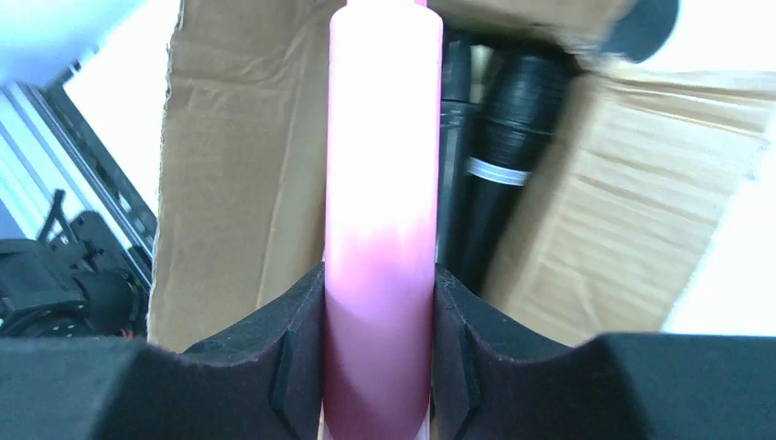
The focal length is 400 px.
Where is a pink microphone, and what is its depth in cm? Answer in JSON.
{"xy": [382, 183], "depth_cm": 10.5}
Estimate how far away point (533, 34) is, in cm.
18.5
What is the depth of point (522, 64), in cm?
21.0
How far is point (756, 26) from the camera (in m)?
0.351
